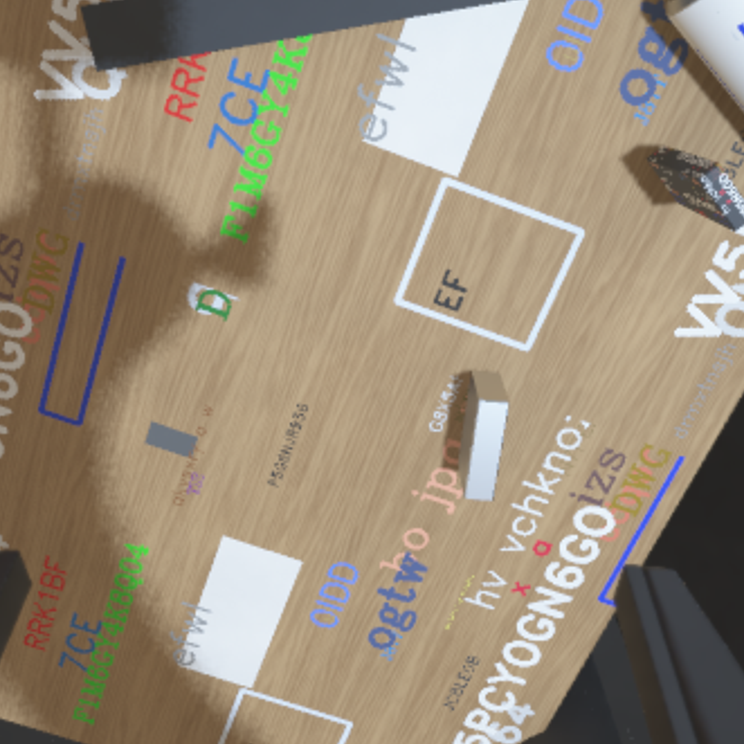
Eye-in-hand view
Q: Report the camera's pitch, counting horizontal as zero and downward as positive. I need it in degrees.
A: 68 degrees
